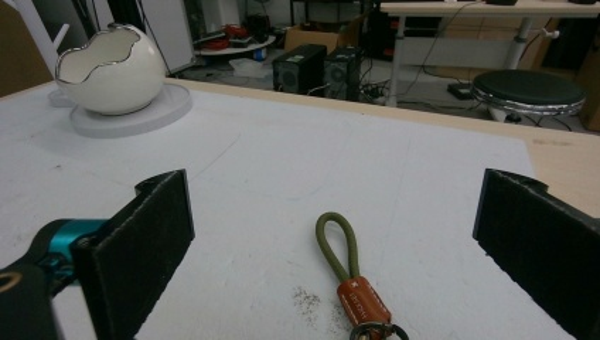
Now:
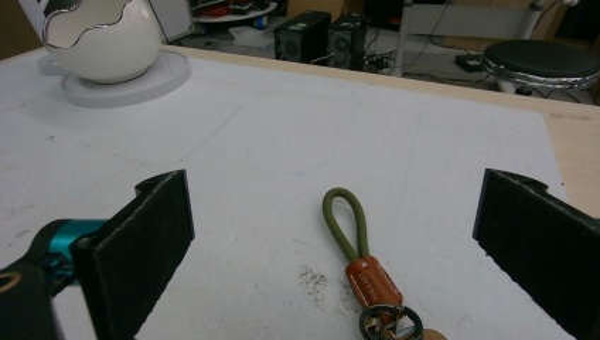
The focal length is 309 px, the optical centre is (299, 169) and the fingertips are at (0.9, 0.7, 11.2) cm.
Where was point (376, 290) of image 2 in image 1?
[366, 308]
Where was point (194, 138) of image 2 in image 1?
[194, 166]
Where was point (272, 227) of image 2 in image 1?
[268, 250]
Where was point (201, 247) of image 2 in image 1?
[200, 270]
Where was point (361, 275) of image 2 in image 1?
[351, 295]
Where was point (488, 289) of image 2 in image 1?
[474, 307]
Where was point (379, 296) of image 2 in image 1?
[369, 315]
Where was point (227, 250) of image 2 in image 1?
[224, 272]
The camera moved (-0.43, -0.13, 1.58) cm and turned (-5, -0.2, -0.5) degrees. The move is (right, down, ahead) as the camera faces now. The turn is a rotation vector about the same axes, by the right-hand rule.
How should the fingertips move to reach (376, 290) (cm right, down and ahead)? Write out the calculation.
In image 1: (366, 308)
Lens distortion: small, but there's too little parallax to triangulate reliably
Depth ~ 18.0 cm
Right of the camera = (x - centre x) * depth / focal length = (376 - 299) * 18.0 / 309 = 4.5 cm
Down from the camera = (y - centre y) * depth / focal length = (290 - 169) * 18.0 / 309 = 7.0 cm
From the fingertips = (right, down, depth) - fingertips = (4.5, 7.0, 18.0) - (0.9, 0.7, 11.2) = (3.6, 6.3, 6.8) cm
Is that point where the fingertips would close? no
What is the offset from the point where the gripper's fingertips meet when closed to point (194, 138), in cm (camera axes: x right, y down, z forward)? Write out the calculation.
In image 1: (194, 166)
Lens distortion: small
With the camera's turn undone = (194, 166) rotated by (5, 0.2, 0.5) degrees = (195, 138)
Parallax in x = 195 - 194 = 1 px, too small to triangulate
Depth ~ 32.7 cm
Right of the camera = (x - centre x) * depth / focal length = (194 - 299) * 32.7 / 309 = -11.1 cm
Down from the camera = (y - centre y) * depth / focal length = (138 - 169) * 32.7 / 309 = -3.3 cm
From the fingertips = (right, down, depth) - fingertips = (-11.1, -3.3, 32.7) - (0.9, 0.7, 11.2) = (-12.0, -4.0, 21.5) cm
Is that point where the fingertips would close? no
